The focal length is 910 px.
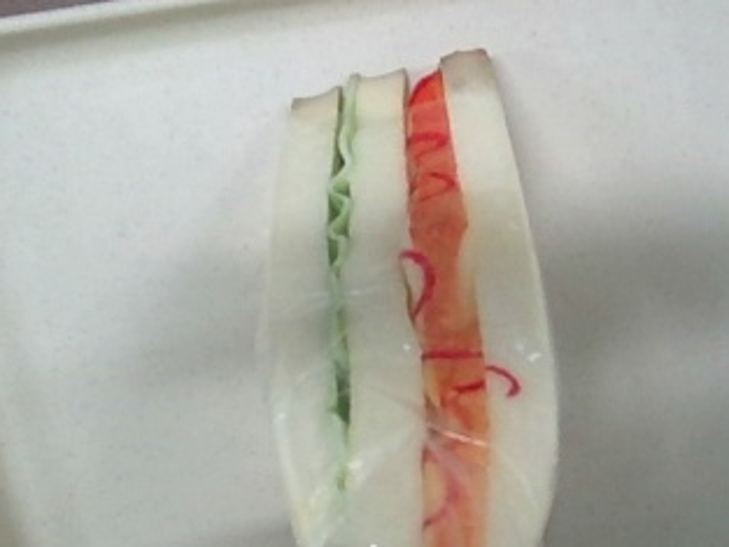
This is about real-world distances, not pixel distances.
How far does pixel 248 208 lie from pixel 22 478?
0.286ft

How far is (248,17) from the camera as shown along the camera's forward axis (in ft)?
0.692

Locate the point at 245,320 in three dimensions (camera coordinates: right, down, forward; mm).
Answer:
(-28, 12, 221)

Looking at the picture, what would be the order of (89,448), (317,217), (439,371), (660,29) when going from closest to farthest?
(439,371)
(317,217)
(660,29)
(89,448)

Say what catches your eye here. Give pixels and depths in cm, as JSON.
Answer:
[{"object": "sandwich", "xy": [418, 378], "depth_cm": 15.3}]

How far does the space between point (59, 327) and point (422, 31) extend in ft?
0.360

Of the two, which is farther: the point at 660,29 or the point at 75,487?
the point at 75,487

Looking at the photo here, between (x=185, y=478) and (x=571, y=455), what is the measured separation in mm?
97

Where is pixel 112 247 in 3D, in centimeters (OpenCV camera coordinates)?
(-5.8, -0.5, 22.0)

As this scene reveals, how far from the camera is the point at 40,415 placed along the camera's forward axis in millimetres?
227

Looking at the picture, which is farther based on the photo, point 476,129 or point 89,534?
point 89,534

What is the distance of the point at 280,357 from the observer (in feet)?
0.540

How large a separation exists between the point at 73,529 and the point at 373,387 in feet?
0.383

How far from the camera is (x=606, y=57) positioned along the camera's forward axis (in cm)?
20.8

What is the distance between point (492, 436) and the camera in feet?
0.478

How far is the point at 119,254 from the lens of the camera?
0.724 feet

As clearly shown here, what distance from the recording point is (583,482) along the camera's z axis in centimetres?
22.3

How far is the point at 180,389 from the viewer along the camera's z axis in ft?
0.738
